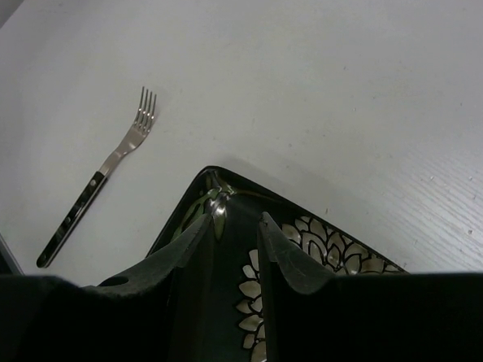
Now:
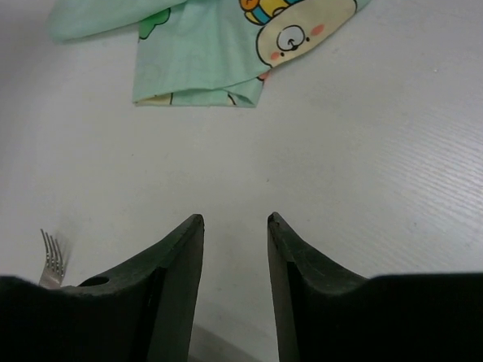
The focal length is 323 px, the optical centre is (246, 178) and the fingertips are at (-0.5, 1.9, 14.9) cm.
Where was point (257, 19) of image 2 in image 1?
out of view
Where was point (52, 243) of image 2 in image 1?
[149, 99]
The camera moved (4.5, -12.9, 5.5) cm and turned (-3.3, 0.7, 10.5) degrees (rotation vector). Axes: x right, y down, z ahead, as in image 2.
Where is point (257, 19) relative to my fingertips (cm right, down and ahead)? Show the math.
In image 1: out of view, so can't triangulate
Depth by eye ≈ 21.4 cm
Right of the camera = (x - centre x) · depth / focal length = (257 - 246) · 21.4 / 323 = 0.7 cm
Down from the camera = (y - centre y) · depth / focal length = (19 - 178) · 21.4 / 323 = -10.5 cm
From the fingertips = (right, down, depth) - fingertips = (0.7, -10.5, 21.4) - (-0.5, 1.9, 14.9) = (1.2, -12.4, 6.5) cm
Between the fingers? no
